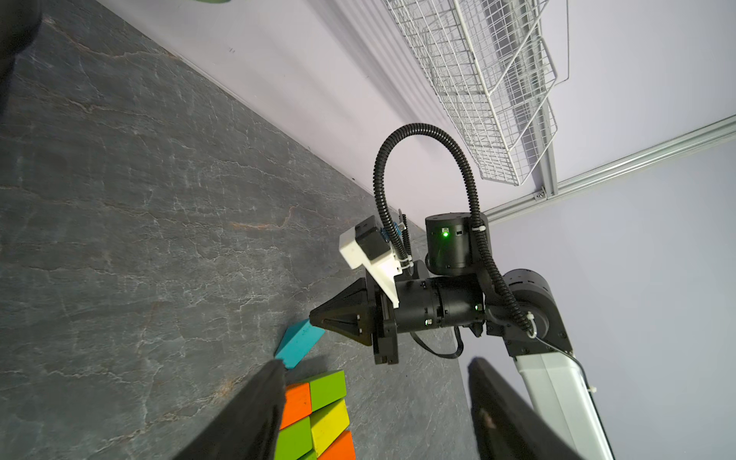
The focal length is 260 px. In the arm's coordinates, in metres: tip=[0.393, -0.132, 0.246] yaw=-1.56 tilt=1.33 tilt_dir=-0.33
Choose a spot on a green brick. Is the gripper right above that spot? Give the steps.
Green brick: at (328, 388)
Going straight down, the gripper lands at: (134, 415)
Gap right in the image ≈ 0.175 m
Gap up in the image ≈ 0.035 m
Image right, in the arm's axes = (cos(yaw), sin(yaw)) = (cos(-1.56), sin(-1.56)) = (0.011, -1.000)
Image up, in the arm's axes = (-sin(yaw), cos(yaw)) = (1.000, 0.011)
Move = gap right × image right + gap up × image up = 0.175 × (0.011, -1.000) + 0.035 × (1.000, 0.011) = (0.037, -0.175) m
Target = tip + move = (0.393, -0.132) + (0.037, -0.175) = (0.430, -0.307) m
Distance to move = √(0.037² + (-0.175)²) = 0.179 m
Lined up (within 0.02 m)? 0.179 ≥ 0.02, so no
